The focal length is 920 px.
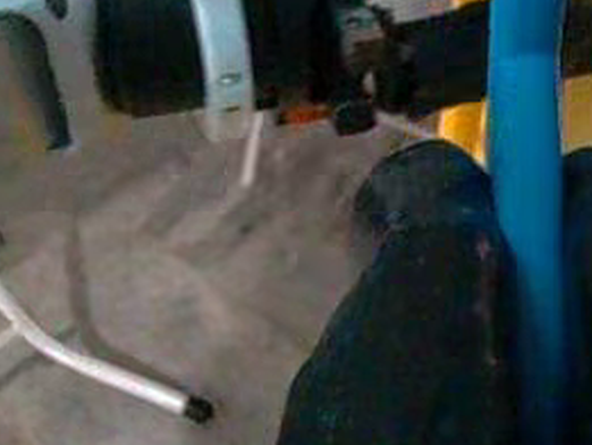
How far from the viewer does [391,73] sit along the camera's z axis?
0.724 ft

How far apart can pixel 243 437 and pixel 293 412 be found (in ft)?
3.474

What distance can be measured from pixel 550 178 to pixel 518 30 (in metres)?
0.016

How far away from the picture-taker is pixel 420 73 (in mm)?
224

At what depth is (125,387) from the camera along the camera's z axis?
3.724ft

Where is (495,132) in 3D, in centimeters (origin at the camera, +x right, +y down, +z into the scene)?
(1.9, -0.9, 8.6)

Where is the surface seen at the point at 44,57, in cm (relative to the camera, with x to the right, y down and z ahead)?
(-5.6, -3.7, 21.4)

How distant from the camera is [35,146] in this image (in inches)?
9.10

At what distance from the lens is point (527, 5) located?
87 millimetres

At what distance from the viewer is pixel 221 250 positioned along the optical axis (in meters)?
1.368

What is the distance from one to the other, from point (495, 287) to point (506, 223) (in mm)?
11

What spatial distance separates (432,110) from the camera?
230 millimetres

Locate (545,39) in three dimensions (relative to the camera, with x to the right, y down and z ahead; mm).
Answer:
(24, -18, 87)

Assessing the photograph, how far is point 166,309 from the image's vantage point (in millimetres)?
1297

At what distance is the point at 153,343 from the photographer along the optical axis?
1.253 m
